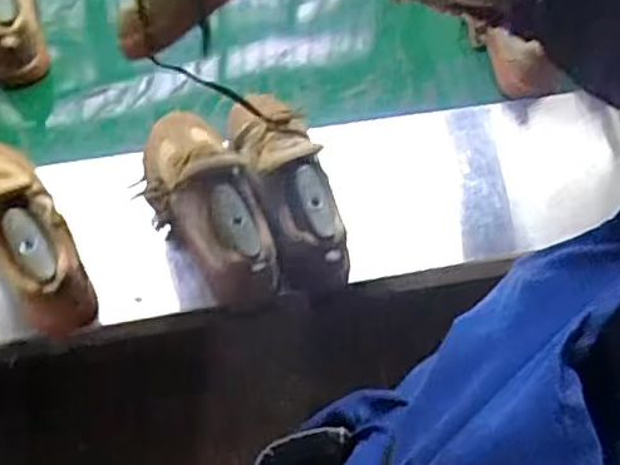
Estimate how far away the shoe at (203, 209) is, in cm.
90.7
